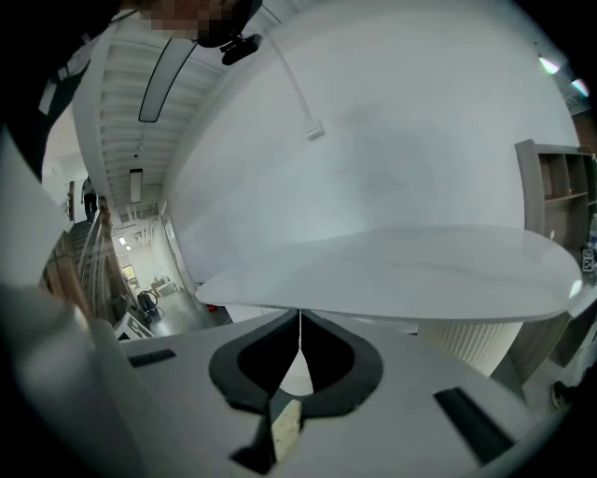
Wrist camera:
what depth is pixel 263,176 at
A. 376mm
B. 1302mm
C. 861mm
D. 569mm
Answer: C
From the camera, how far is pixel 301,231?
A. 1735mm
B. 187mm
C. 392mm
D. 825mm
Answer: D
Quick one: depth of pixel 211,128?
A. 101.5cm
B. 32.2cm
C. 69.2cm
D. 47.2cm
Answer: A
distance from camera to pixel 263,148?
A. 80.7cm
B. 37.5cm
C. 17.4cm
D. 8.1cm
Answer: A
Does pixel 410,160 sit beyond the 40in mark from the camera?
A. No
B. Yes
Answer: A
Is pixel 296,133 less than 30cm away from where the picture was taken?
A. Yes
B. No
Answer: B
